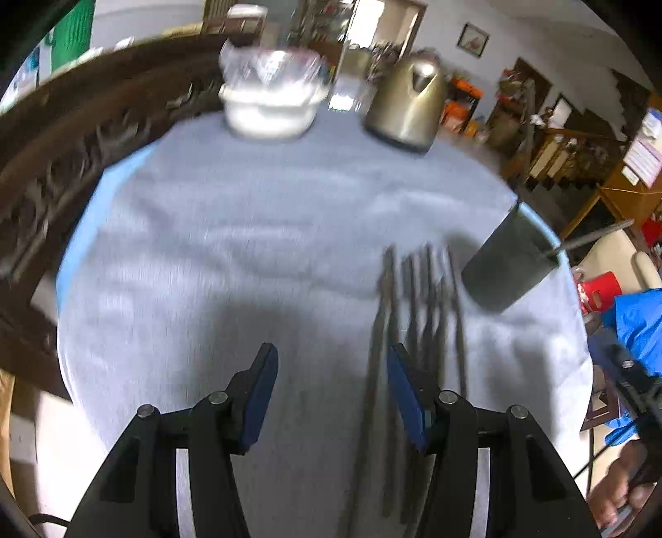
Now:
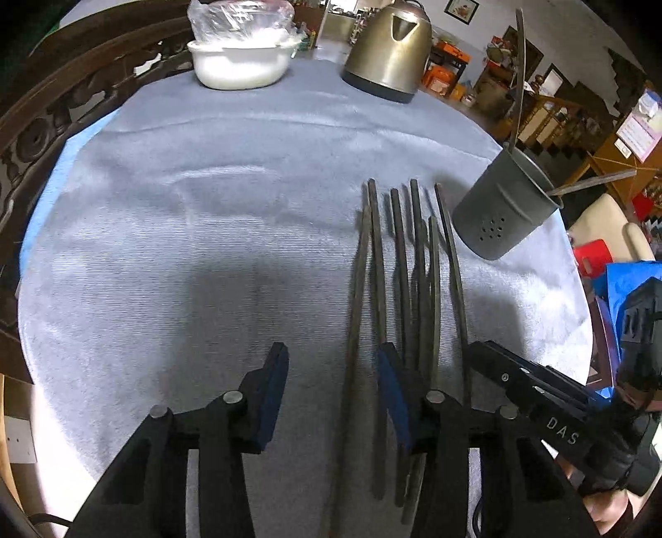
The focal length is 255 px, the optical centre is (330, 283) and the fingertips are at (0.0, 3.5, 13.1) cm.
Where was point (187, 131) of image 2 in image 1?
[221, 185]
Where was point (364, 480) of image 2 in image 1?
[376, 501]
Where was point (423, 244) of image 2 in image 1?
[434, 306]
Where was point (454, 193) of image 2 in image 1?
[464, 250]
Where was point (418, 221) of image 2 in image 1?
[431, 284]
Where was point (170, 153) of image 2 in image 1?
[207, 206]
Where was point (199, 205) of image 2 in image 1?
[238, 264]
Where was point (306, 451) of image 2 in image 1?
[326, 478]
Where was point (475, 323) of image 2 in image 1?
[476, 374]
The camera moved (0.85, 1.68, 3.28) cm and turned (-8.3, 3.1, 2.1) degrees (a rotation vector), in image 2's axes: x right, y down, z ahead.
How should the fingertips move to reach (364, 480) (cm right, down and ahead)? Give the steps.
Same point in image 1: (376, 501)
Lens distortion: too large to triangulate
Depth ≈ 11.7 cm
Right of the camera ≈ 2.0 cm
Down from the camera ≈ 11.7 cm
Offset = (right, down, depth) − fingertips = (2.0, 11.7, 11.7) − (0.0, 3.5, 13.1) = (2.0, 8.2, -1.4) cm
Would closing now pinch that exact spot? no
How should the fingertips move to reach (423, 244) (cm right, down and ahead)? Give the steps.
Same point in image 1: (434, 306)
Lens distortion: too large to triangulate
Depth ≈ 20.3 cm
Right of the camera ≈ 7.9 cm
Down from the camera ≈ -3.3 cm
Offset = (right, down, depth) − fingertips = (7.9, -3.3, 20.3) − (0.0, 3.5, 13.1) = (7.9, -6.8, 7.2) cm
Would closing now pinch that exact spot? no
